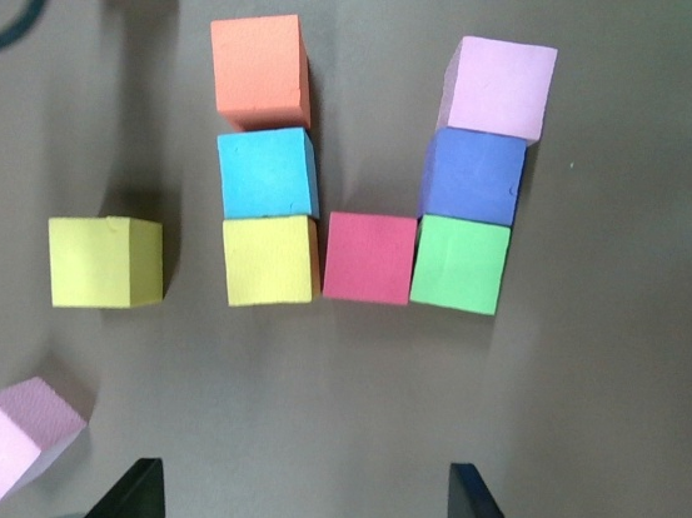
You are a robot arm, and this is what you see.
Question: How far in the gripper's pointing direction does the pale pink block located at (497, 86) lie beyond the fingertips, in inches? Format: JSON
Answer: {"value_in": 6.7}

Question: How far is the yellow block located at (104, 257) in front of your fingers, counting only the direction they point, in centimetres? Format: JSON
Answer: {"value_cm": 18.8}

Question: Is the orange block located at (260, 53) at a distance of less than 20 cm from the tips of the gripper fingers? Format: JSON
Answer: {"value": false}

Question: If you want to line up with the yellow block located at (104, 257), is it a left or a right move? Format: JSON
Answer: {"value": "left"}

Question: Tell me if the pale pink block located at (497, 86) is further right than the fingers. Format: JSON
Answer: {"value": true}

